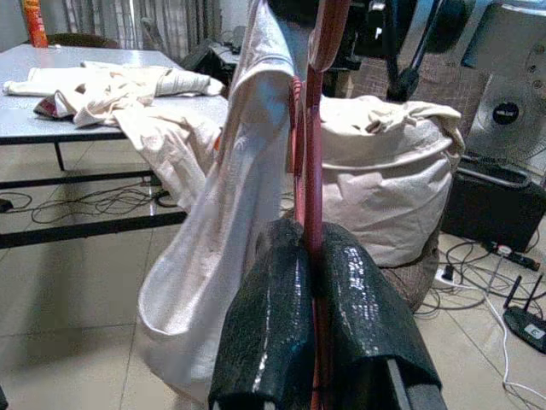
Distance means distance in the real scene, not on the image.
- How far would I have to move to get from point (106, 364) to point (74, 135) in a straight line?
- 65.2 cm
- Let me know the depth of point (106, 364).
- 92.6 cm
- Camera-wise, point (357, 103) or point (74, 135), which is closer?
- Point (74, 135)
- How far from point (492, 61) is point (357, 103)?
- 58.7 cm
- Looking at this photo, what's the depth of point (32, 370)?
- 88.7 cm
